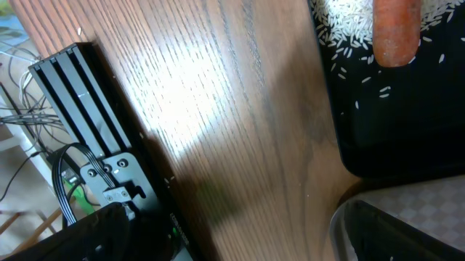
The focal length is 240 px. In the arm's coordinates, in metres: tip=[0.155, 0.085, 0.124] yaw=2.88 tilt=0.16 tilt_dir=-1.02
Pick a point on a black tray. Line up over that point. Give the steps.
Black tray: at (401, 138)
Where the gripper would land: (250, 117)
Gap right in the image ≈ 0.135 m
Gap up in the image ≈ -0.010 m
Image right, in the arm's axes = (cos(yaw), sin(yaw)) = (cos(2.88), sin(2.88)) = (-0.966, 0.259)
Image up, in the arm's axes = (-sin(yaw), cos(yaw)) = (-0.259, -0.966)
Move = gap right × image right + gap up × image up = 0.135 × (-0.966, 0.259) + (-0.010) × (-0.259, -0.966) = (-0.128, 0.045) m
New position = tip + move = (0.155, 0.085) + (-0.128, 0.045) = (0.027, 0.130) m
Distance to move = √((-0.128)² + 0.045²) = 0.136 m
Lined up before moving (within 0.02 m)? 0.136 ≥ 0.02, so no
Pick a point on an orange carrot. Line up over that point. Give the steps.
Orange carrot: at (396, 13)
Where the gripper would land: (250, 117)
Gap right in the image ≈ 0.097 m
Gap up in the image ≈ 0.087 m
Image right, in the arm's axes = (cos(yaw), sin(yaw)) = (cos(2.88), sin(2.88)) = (-0.966, 0.259)
Image up, in the arm's axes = (-sin(yaw), cos(yaw)) = (-0.259, -0.966)
Move = gap right × image right + gap up × image up = 0.097 × (-0.966, 0.259) + 0.087 × (-0.259, -0.966) = (-0.116, -0.059) m
New position = tip + move = (0.155, 0.085) + (-0.116, -0.059) = (0.039, 0.026) m
Distance to move = √((-0.116)² + (-0.059)²) = 0.130 m
Lined up before moving (within 0.02 m)? 0.130 ≥ 0.02, so no
